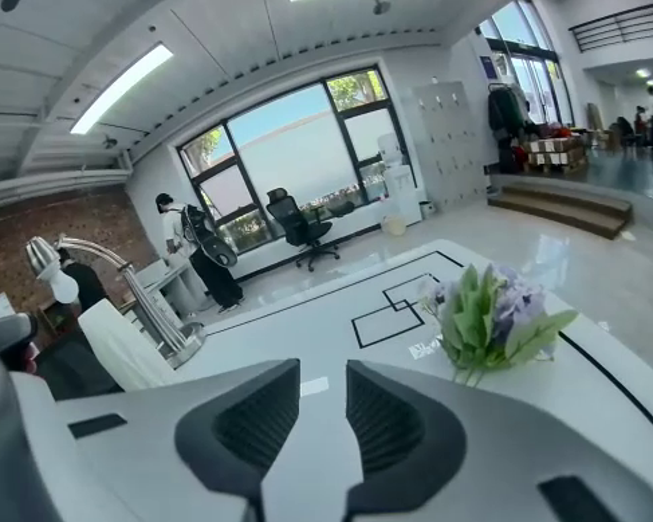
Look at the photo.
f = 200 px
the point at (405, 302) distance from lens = 0.315 m
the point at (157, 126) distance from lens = 2.198 m
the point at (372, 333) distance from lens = 0.289 m
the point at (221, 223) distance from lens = 3.203 m
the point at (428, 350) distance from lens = 0.228 m
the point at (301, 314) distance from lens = 0.397 m
